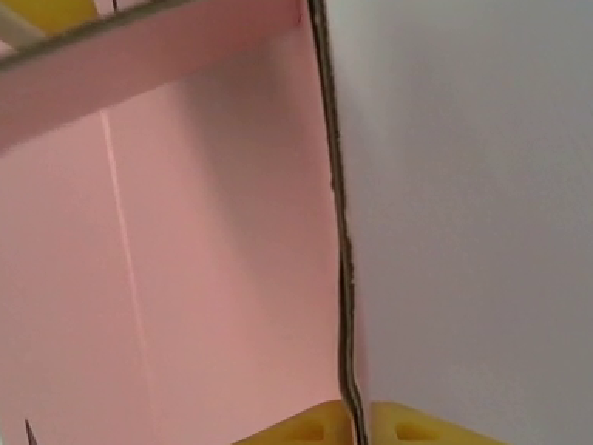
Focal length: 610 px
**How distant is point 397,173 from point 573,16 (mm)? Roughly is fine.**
107 mm.

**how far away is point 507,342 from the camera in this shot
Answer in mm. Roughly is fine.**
242 mm.

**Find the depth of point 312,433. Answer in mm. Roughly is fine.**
82 mm.

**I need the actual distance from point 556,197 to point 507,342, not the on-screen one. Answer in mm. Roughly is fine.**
65 mm.

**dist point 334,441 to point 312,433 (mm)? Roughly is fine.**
4 mm.

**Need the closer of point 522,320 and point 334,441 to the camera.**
Point 334,441.

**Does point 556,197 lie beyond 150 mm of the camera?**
Yes.

